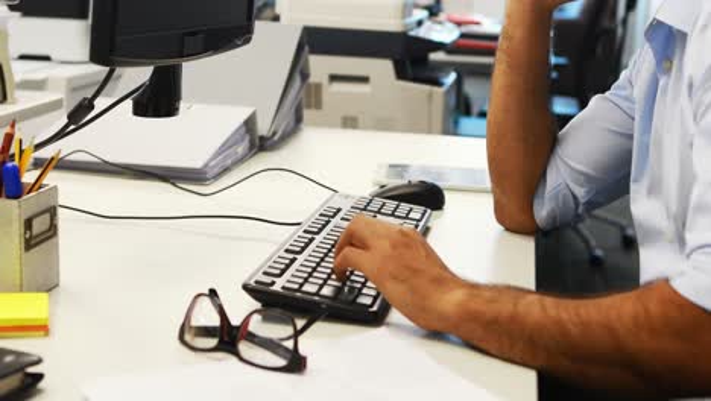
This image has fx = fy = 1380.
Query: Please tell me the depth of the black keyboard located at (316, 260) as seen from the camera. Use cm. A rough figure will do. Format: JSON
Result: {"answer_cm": 178}
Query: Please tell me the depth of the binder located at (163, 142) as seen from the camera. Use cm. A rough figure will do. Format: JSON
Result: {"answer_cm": 230}
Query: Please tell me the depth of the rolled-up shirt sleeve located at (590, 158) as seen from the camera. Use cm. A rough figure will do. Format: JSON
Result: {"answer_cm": 210}
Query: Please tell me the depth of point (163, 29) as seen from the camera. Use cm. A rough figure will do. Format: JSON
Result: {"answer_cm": 187}
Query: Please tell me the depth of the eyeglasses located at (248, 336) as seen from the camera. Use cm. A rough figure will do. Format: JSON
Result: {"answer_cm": 160}
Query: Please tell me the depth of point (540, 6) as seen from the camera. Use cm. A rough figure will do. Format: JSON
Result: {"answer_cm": 211}
